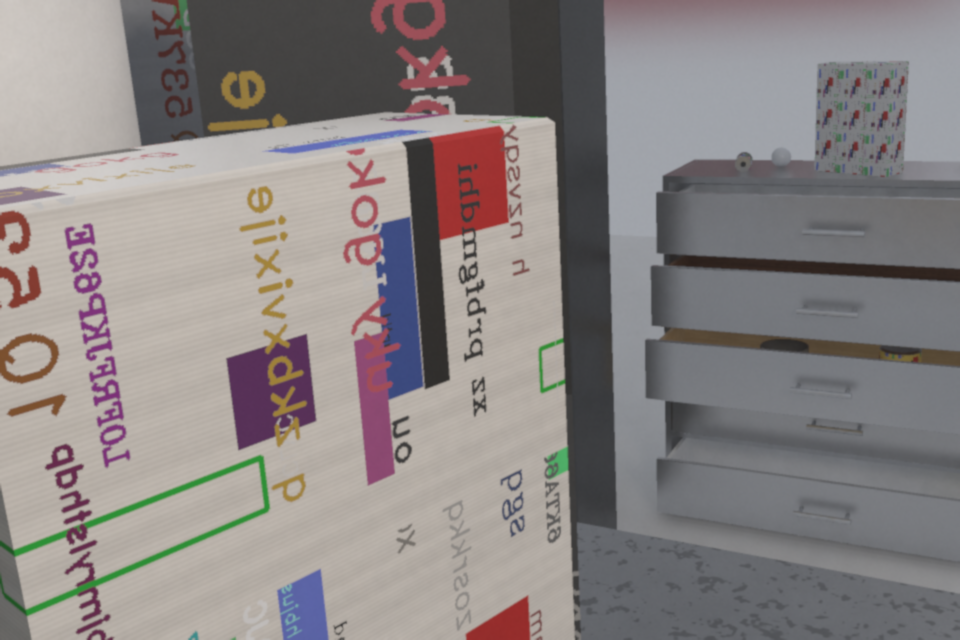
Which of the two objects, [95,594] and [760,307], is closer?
[95,594]

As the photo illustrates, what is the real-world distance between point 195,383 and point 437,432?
4.1 cm

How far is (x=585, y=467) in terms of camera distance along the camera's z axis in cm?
198.0

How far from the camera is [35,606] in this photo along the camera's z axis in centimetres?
11.1

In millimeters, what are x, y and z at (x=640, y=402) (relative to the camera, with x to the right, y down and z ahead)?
(440, 226, 2905)

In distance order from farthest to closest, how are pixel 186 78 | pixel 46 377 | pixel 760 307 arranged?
pixel 760 307
pixel 186 78
pixel 46 377

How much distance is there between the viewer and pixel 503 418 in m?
0.160

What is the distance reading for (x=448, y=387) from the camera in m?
0.151

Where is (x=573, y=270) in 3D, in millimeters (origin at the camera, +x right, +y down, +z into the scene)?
(164, -87, 1854)

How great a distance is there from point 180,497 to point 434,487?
4.1 cm

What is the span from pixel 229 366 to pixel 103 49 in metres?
0.073

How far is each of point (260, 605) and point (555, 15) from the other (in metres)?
0.128

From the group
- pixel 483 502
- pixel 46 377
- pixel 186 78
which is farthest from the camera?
pixel 186 78

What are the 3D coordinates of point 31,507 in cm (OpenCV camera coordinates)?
(-4.6, 1.9, 10.9)

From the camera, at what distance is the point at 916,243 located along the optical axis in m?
1.875

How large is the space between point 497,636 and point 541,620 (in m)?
0.011

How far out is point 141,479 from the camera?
4.64 inches

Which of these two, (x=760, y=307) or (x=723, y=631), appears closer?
(x=723, y=631)

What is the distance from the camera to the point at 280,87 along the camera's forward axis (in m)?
0.203

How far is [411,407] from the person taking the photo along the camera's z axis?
0.146 metres

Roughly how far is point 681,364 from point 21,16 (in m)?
1.964

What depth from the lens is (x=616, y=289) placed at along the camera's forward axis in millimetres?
4075
